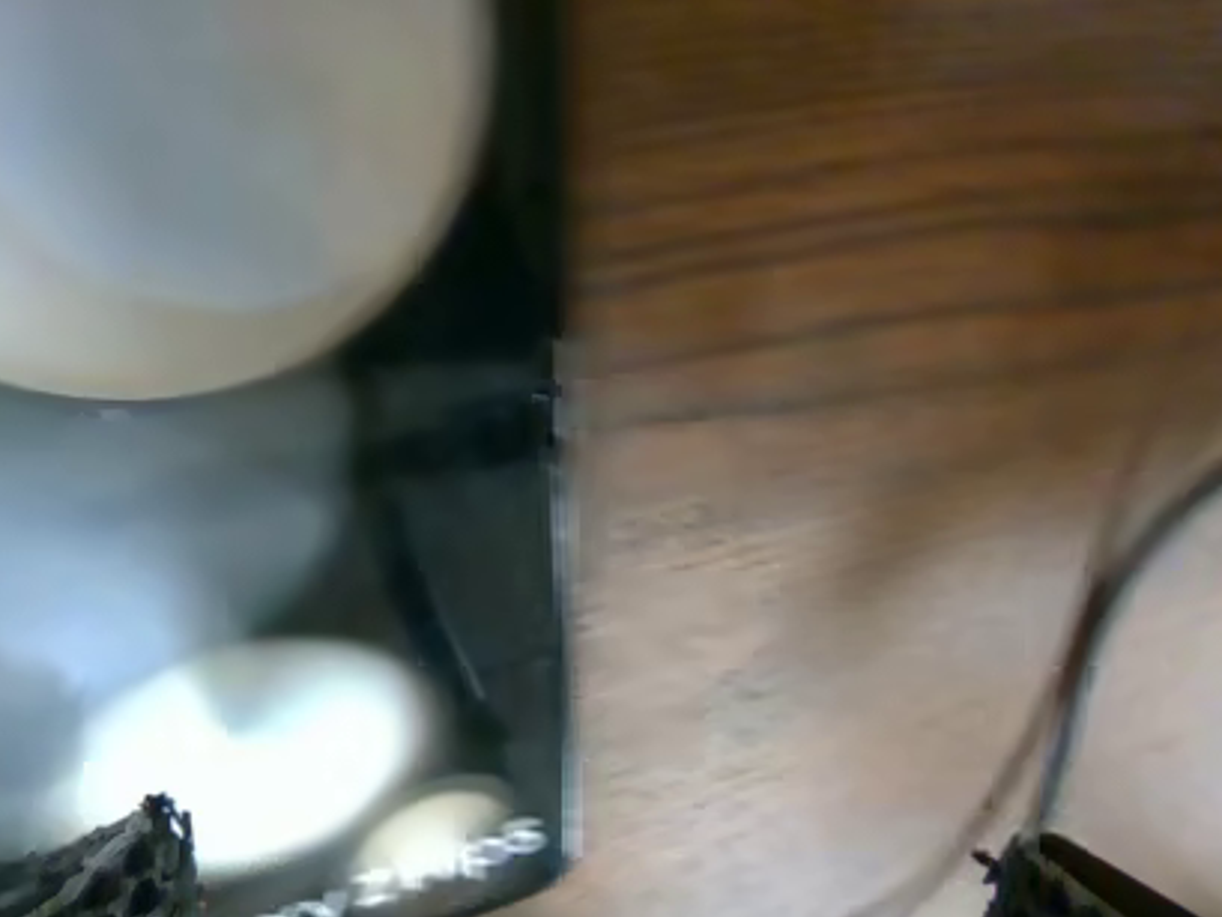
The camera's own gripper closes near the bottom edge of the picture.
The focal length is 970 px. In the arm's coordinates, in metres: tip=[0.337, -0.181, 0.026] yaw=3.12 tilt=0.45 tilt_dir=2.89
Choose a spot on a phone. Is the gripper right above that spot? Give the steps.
Phone: pixel (464, 598)
Spot straight below the gripper: (487, 668)
Gap right in the picture ≈ -0.002 m
Gap up in the picture ≈ 0.011 m
Picture right, in the arm's axes = (cos(yaw), sin(yaw)) = (cos(3.12), sin(3.12)) = (-1.000, 0.022)
Picture up, in the arm's axes = (-sin(yaw), cos(yaw)) = (-0.022, -1.000)
Move = gap right * picture right + gap up * picture up = -0.002 * (-1.000, 0.022) + 0.011 * (-0.022, -1.000) = (0.002, -0.011) m
New position = tip + move = (0.337, -0.181) + (0.002, -0.011) = (0.339, -0.192) m
Distance to move = sqrt(0.002^2 + (-0.011)^2) = 0.011 m
Lined up (within 0.02 m)? 0.011 < 0.02, so yes
